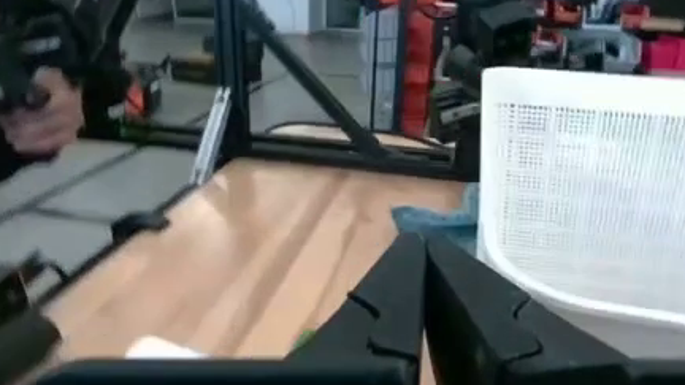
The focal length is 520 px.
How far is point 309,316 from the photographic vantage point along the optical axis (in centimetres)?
45.2

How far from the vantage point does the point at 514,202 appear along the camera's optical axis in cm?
39.8

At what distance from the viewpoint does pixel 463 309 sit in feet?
0.229

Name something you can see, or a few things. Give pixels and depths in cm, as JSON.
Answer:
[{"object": "tub", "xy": [684, 195], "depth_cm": 36.8}]

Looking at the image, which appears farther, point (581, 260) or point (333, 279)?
point (333, 279)

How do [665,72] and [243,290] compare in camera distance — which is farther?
[665,72]

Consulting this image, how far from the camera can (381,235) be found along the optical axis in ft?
1.914

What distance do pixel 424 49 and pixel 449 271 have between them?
253.6 cm

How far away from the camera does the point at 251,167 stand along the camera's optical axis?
76.4 centimetres

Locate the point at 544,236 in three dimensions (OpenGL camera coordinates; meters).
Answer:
(0.162, -0.035, -0.405)

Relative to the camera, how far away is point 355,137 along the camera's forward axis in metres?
0.751

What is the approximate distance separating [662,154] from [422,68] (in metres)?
2.237

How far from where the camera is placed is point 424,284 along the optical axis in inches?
3.26

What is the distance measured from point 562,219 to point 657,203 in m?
0.070

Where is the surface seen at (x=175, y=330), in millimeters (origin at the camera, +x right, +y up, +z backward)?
(-137, -113, -435)

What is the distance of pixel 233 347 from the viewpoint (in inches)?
16.43

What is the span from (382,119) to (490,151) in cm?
239.0
